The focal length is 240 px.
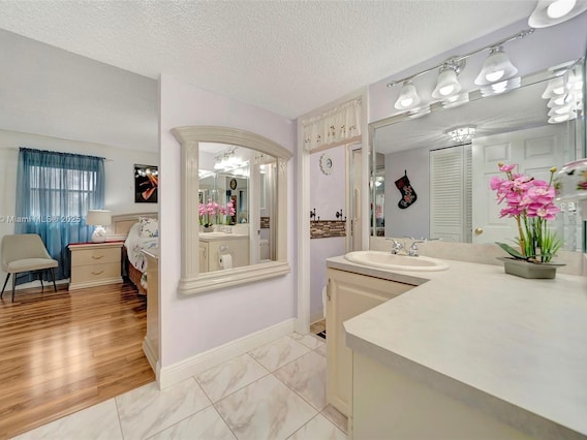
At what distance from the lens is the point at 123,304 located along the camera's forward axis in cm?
306

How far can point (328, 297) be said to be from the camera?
1.51 meters

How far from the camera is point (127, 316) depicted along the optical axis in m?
2.70

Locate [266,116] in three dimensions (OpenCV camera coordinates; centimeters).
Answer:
(-28, -101, 232)

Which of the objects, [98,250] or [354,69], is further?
[98,250]

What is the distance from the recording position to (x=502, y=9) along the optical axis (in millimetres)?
1290

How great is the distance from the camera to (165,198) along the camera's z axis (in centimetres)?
168

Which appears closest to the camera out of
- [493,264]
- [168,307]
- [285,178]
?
[493,264]

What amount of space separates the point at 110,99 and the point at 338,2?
8.40 ft

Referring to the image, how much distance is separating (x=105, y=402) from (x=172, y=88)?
218 centimetres

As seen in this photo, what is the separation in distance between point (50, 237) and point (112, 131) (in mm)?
1992

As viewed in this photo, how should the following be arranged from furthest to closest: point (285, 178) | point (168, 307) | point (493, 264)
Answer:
point (285, 178)
point (168, 307)
point (493, 264)

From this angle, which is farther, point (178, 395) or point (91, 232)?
point (91, 232)

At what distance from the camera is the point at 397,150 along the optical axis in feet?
5.90

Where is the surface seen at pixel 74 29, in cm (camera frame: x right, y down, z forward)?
(-122, -106, 125)

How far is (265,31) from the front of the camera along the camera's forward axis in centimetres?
134

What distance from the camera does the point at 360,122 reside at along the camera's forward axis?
1987 mm

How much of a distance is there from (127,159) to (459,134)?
506 cm

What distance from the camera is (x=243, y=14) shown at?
1.22 m

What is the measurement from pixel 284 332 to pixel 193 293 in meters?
1.10

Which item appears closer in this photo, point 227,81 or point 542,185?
point 542,185

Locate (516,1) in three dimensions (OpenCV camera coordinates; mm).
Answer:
(1082, -1071, 1242)

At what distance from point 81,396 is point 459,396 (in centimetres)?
218
